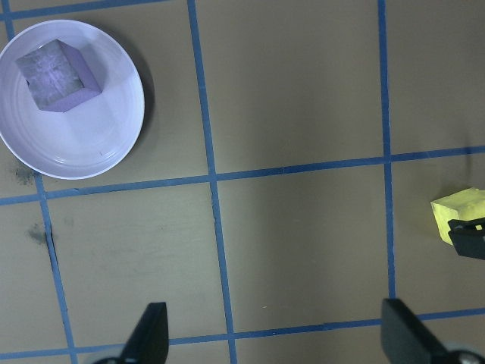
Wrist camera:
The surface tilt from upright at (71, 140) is 88°.
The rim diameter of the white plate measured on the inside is 19.3 centimeters.
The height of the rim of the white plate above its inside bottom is 2.0 centimeters.
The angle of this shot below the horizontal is 81°.
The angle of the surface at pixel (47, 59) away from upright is 88°.
